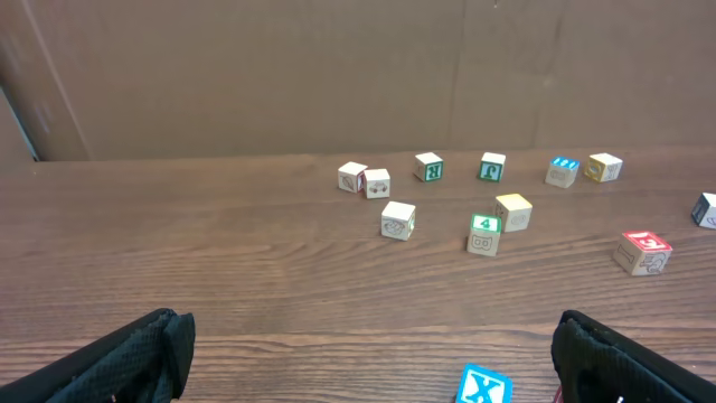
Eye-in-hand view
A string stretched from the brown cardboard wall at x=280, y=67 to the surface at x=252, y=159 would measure 15.4 centimeters.
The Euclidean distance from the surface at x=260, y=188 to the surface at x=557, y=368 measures 46.6 centimeters.
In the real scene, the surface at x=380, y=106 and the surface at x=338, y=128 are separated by 7.9 centimeters, point to point.
